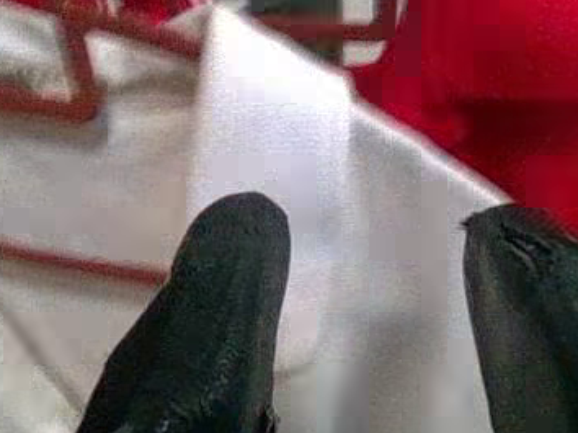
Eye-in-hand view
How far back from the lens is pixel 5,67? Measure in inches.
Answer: about 7.0 inches
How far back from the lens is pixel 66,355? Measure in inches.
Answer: about 8.1 inches
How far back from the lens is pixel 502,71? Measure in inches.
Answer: about 6.7 inches
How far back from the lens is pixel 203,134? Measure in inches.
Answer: about 5.5 inches
